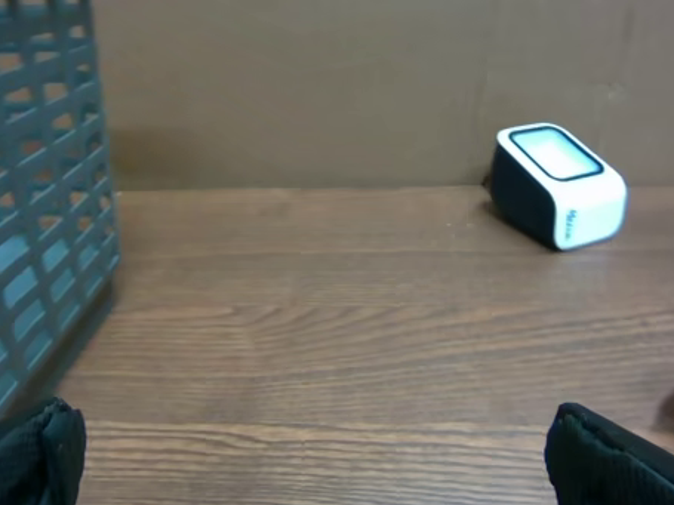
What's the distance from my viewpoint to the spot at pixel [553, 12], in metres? 0.530 metres.
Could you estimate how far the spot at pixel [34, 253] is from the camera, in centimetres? 26.5 centimetres.
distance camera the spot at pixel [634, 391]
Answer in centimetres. 32.7 centimetres.
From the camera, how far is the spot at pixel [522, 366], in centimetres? 34.6 centimetres.
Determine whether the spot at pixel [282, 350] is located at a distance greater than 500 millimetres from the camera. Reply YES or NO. NO.
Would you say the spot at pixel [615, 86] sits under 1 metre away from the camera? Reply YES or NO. YES.
